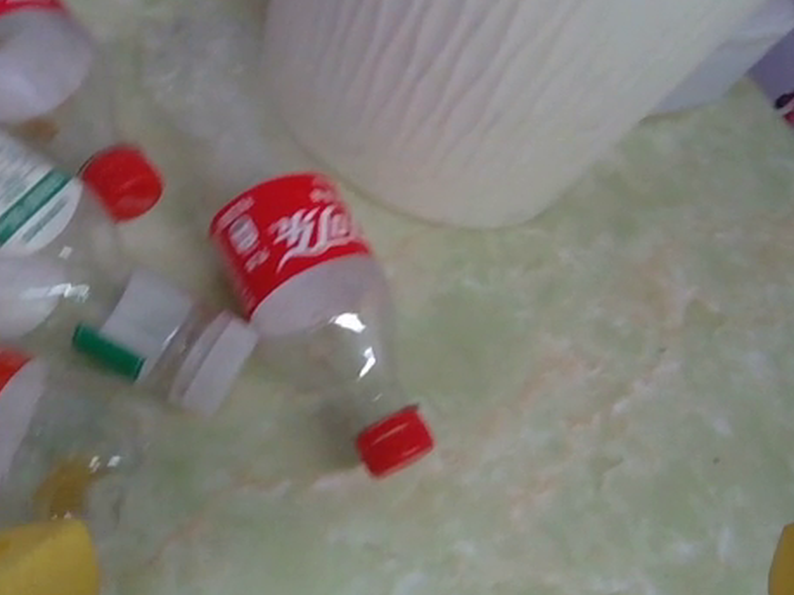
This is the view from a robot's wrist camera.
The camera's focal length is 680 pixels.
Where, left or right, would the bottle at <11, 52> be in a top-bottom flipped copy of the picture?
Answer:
Left
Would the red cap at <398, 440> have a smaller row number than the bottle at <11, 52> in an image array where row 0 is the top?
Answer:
No
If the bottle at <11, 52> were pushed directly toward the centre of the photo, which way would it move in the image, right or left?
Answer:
Right
